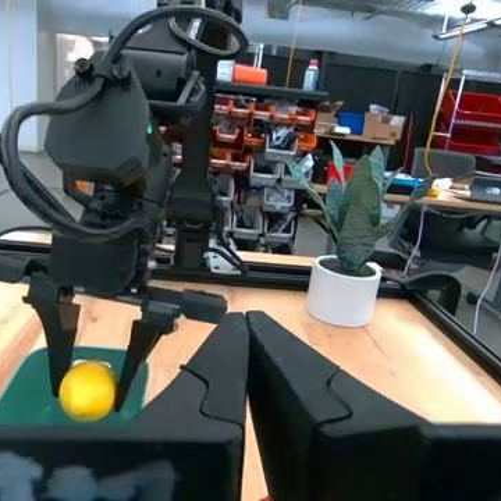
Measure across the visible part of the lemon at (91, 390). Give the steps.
Real size ≈ 3.9 cm
Endpoints: (61, 388), (115, 393)
Size in pixels = sqrt((115 - 61)^2 + (393 - 388)^2) = 54 px
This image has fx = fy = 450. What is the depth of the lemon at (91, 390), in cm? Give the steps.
Depth = focal length * real size / size in pixels = 450 * 3.9 / 54 = 32.5 cm
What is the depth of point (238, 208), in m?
2.37
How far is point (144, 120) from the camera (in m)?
0.27
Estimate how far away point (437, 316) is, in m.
0.66
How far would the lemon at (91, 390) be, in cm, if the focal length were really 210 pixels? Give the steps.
Depth = focal length * real size / size in pixels = 210 * 3.9 / 54 = 15.2 cm
